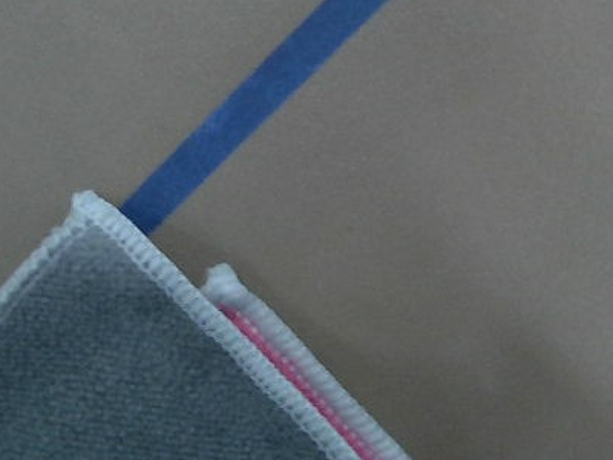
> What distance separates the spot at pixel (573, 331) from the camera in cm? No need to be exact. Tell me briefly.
17 cm or so.
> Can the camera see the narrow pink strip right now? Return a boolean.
True
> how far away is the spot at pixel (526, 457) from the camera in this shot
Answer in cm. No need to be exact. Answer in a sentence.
It's roughly 17 cm from the lens.
